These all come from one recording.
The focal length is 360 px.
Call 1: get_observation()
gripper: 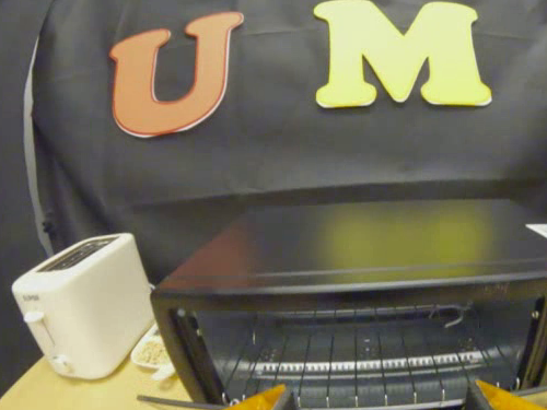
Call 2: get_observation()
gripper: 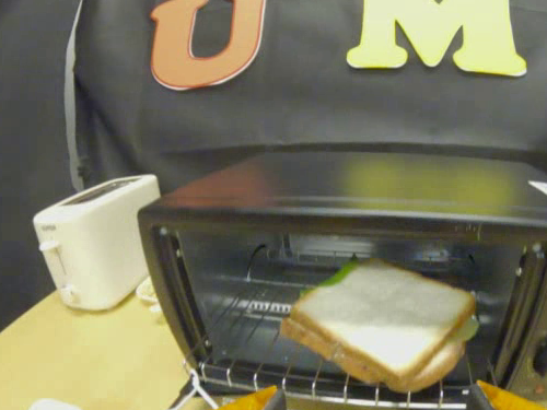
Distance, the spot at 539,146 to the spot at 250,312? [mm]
559 mm
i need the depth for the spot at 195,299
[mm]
267 mm
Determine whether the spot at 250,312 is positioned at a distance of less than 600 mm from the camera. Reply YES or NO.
YES
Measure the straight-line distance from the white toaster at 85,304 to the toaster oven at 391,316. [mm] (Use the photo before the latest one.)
372 mm
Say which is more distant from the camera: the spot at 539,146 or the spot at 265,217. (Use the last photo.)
the spot at 539,146
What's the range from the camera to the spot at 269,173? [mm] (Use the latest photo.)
297 mm
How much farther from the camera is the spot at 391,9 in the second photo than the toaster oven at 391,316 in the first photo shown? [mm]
175 mm
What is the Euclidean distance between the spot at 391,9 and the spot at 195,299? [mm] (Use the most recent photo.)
641 mm
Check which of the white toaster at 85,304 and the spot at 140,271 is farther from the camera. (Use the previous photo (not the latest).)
the spot at 140,271
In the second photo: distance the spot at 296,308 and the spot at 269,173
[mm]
127 mm
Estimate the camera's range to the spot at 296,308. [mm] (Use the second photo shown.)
244 mm
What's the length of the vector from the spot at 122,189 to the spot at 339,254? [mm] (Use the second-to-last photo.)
603 mm
